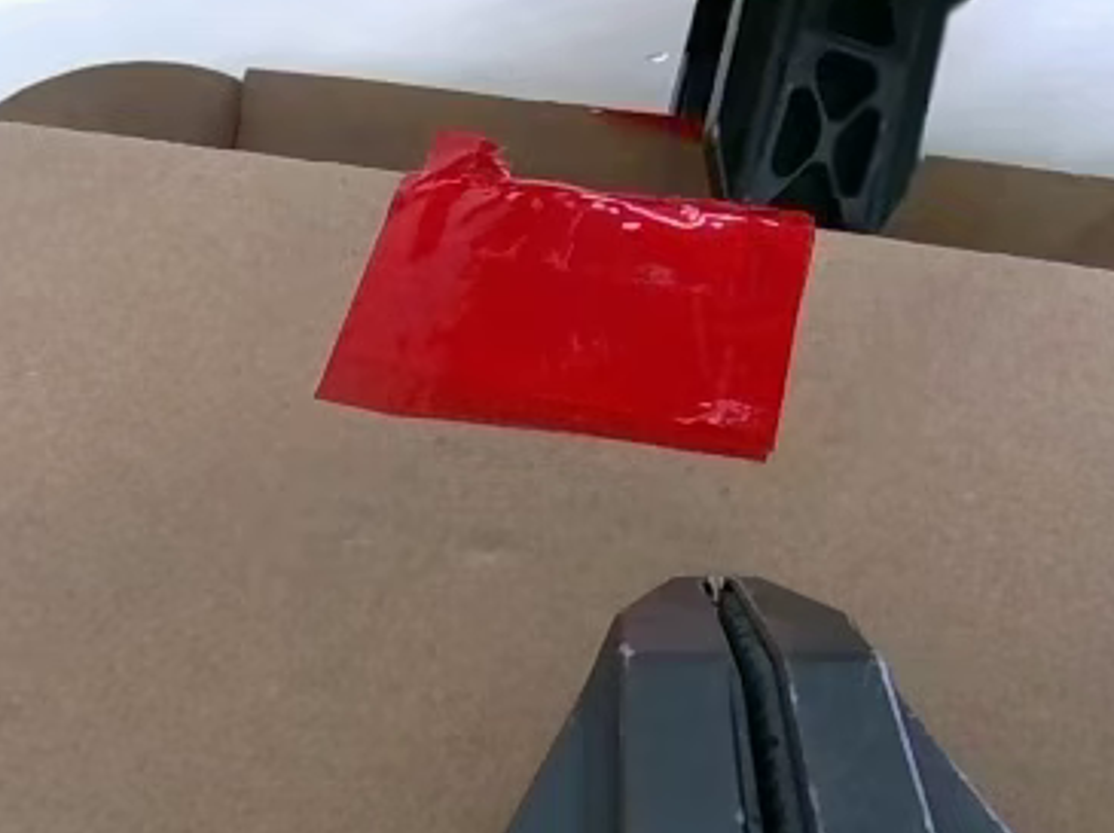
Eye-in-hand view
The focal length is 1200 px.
is the red tape down or up from the box at pixel [114, 678] in the photo? one word answer
Answer:
up
in the frame, does the red tape sit left or right of the box at pixel [114, 678]?
Answer:
right
